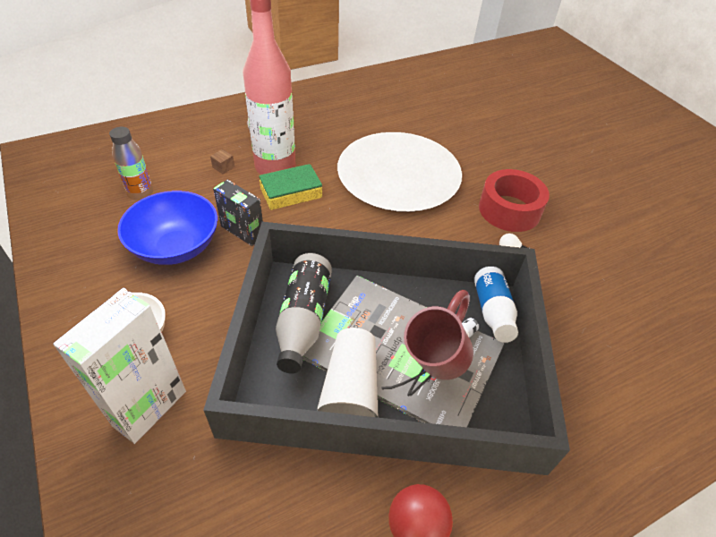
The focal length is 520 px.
<question>When you look at this photo, can you tell me which of the two, the ball @ (420, 513) or the bottle @ (268, 96), is positioned farther away from the camera that took it?</question>
<answer>The bottle is deeper.</answer>
<question>When you look at this photo, can you tell me which of the two, the sponge @ (290, 186) or the point at (526, 299), is positioned farther away from the camera that took it?</question>
<answer>The sponge @ (290, 186) is deeper.</answer>
<question>When you look at this photo, can you tell me which of the two, the point at (168, 387) or the point at (655, 217), is positioned farther away from the camera that took it?</question>
<answer>The point at (655, 217) is deeper.</answer>
<question>When you look at this photo, can you tell me which of the two, the point at (540, 456) or the point at (294, 74), is positioned farther away from the camera that took it?</question>
<answer>The point at (294, 74) is deeper.</answer>
<question>When you look at this photo, can you tell me which of the two, the point at (78, 487) or the point at (531, 328), is positioned farther away from the camera that took it?</question>
<answer>The point at (531, 328) is deeper.</answer>
<question>I want to know how far the point at (168, 387) is from the point at (531, 328).</question>
<answer>It comes to 18.4 in.</answer>
<question>Length of the straight line joining the bottle @ (268, 96) and the ball @ (420, 513)?</question>
<answer>Close to 25.0 in.</answer>
